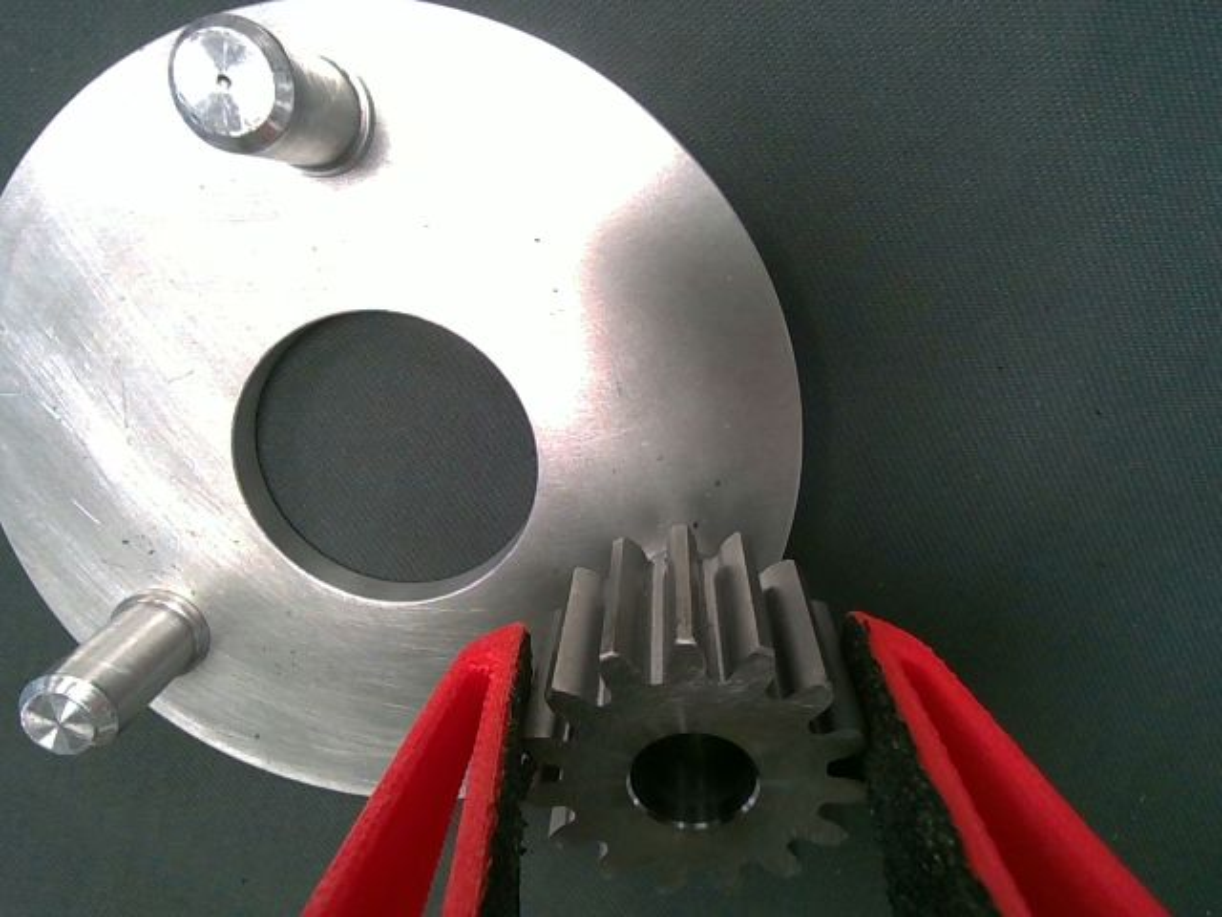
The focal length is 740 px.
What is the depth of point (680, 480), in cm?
12.4
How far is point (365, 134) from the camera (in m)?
0.10
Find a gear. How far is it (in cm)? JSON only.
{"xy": [694, 705], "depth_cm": 7.9}
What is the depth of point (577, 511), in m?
0.13
